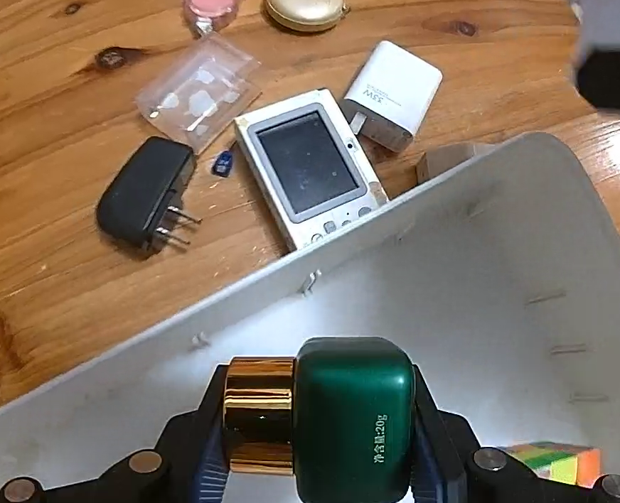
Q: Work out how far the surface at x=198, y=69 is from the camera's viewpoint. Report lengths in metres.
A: 0.236
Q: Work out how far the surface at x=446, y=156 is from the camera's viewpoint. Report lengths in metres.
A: 0.217
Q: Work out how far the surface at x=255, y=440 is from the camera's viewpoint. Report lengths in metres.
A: 0.090
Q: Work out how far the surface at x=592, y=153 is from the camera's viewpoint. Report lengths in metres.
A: 0.289
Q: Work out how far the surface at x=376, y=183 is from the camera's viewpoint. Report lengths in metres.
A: 0.222
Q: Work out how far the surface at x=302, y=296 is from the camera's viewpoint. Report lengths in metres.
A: 0.225
